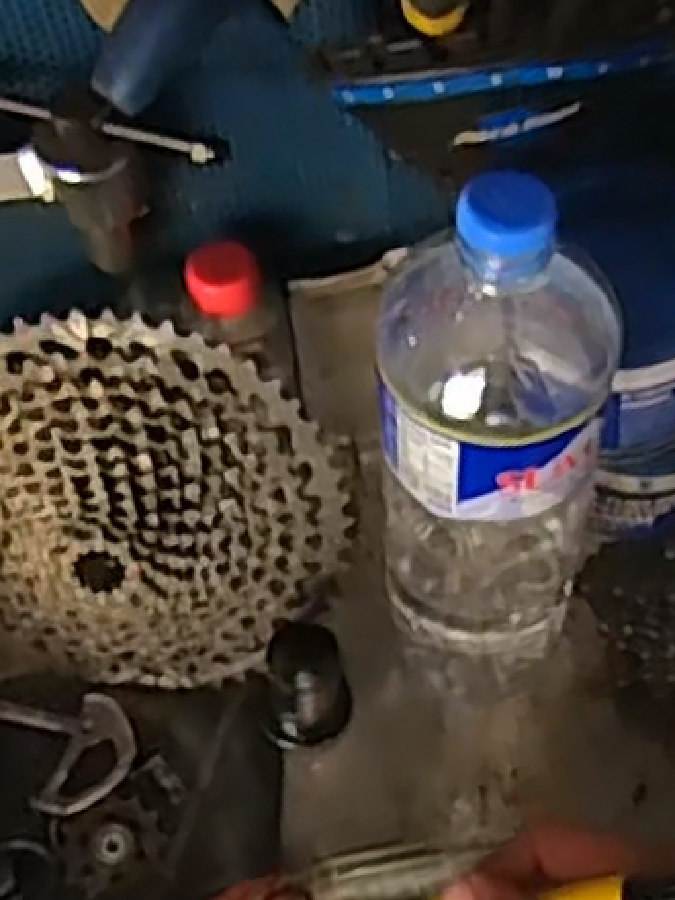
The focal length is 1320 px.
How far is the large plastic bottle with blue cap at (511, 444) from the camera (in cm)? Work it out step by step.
Endpoints: (502, 170), (502, 657)
Real span ≈ 19.8 cm
Span in pixels = 657 - 170 = 487 px
Depth = focal length · real span / span in pixels = 1320 · 19.8 / 487 = 53.7 cm
